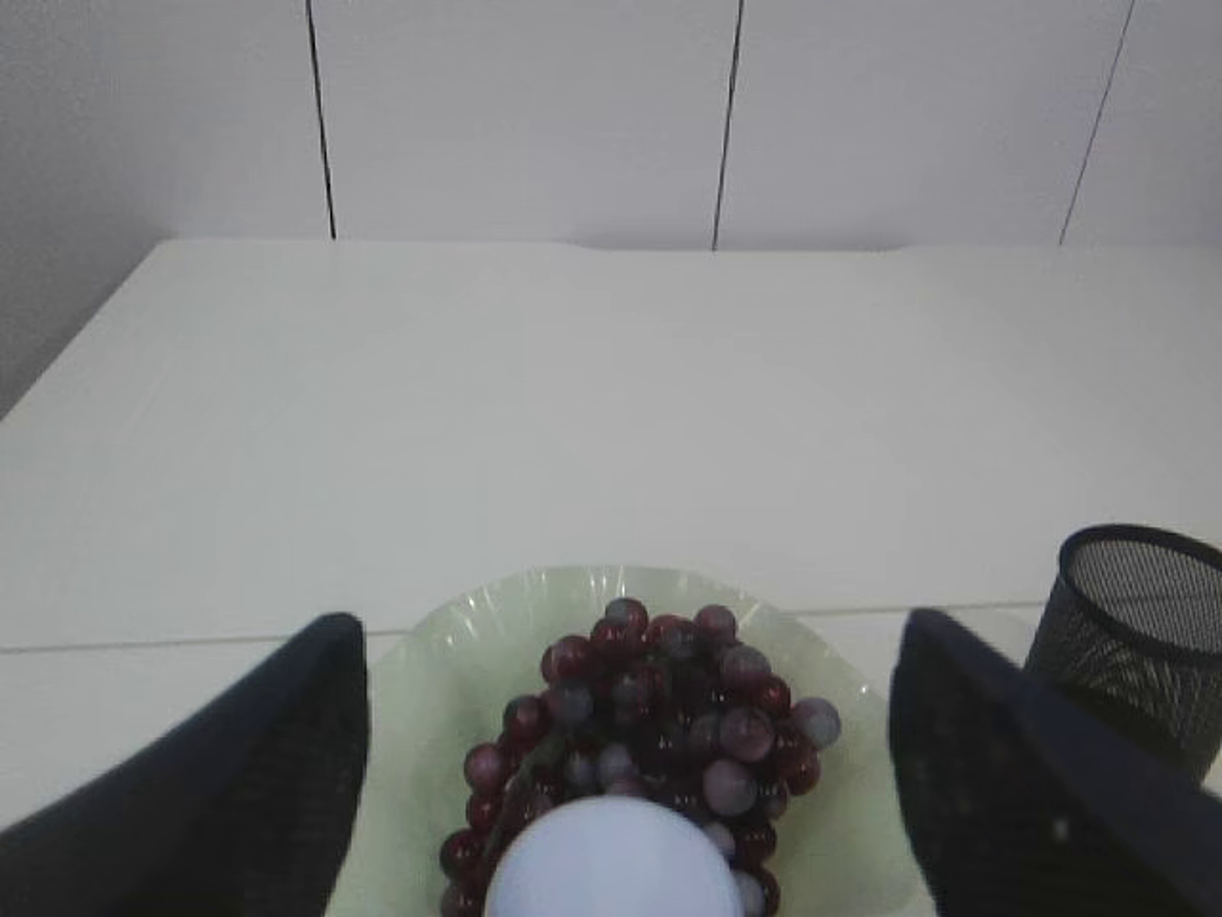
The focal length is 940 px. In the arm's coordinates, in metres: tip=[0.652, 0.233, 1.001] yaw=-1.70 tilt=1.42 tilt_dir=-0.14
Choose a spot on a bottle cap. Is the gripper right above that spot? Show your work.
Bottle cap: pixel (617, 862)
Spot straight below the gripper: (603, 893)
Gap right in the picture ≈ 0.001 m
Gap up in the picture ≈ 0.005 m
Picture right, in the arm's axes = (cos(yaw), sin(yaw)) = (cos(-1.70), sin(-1.70)) = (-0.129, -0.992)
Picture up, in the arm's axes = (-sin(yaw), cos(yaw)) = (0.992, -0.129)
Move = gap right × picture right + gap up × picture up = 0.001 × (-0.129, -0.992) + 0.005 × (0.992, -0.129) = (0.005, -0.002) m
Target = tip + move = (0.652, 0.233) + (0.005, -0.002) = (0.657, 0.231) m
Length of the move = √(0.005² + (-0.002)²) = 0.005 m
Lined up (within 0.02 m)? 0.005 < 0.02, so yes
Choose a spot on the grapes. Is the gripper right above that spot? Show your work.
Grapes: pixel (657, 719)
Spot straight below the gripper: (603, 893)
Gap right in the picture ≈ 0.029 m
Gap up in the picture ≈ 0.166 m
Picture right, in the arm's axes = (cos(yaw), sin(yaw)) = (cos(-1.70), sin(-1.70)) = (-0.129, -0.992)
Picture up, in the arm's axes = (-sin(yaw), cos(yaw)) = (0.992, -0.129)
Move = gap right × picture right + gap up × picture up = 0.029 × (-0.129, -0.992) + 0.166 × (0.992, -0.129) = (0.161, -0.050) m
Target = tip + move = (0.652, 0.233) + (0.161, -0.050) = (0.813, 0.183) m
Length of the move = √(0.161² + (-0.050)²) = 0.169 m
Lined up (within 0.02 m)? 0.169 ≥ 0.02, so no
